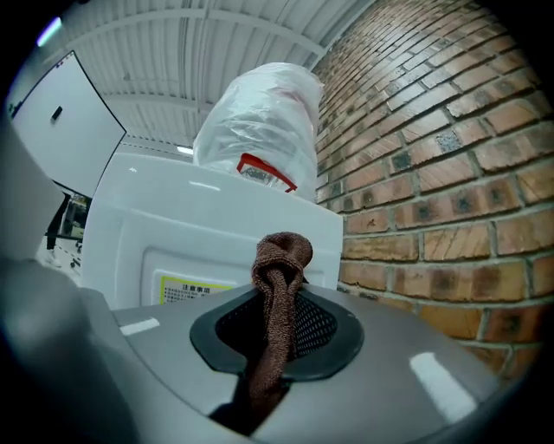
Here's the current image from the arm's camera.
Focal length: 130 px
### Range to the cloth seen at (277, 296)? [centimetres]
7.7cm

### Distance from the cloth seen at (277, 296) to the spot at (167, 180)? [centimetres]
12.2cm

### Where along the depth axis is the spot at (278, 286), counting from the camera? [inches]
3.2in

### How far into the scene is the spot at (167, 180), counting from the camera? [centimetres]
8.6cm

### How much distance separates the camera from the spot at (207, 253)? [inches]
3.7in

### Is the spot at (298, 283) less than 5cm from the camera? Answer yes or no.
no

